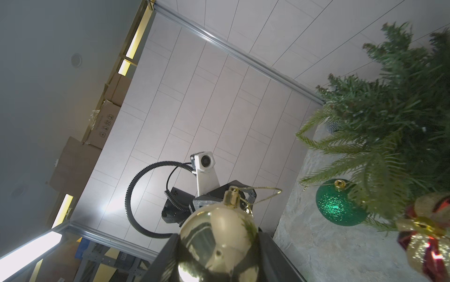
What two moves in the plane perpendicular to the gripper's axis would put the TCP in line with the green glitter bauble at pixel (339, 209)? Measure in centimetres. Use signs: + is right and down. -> +15.4, +6.7
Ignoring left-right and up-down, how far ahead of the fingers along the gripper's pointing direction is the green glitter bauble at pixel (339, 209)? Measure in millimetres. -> 86
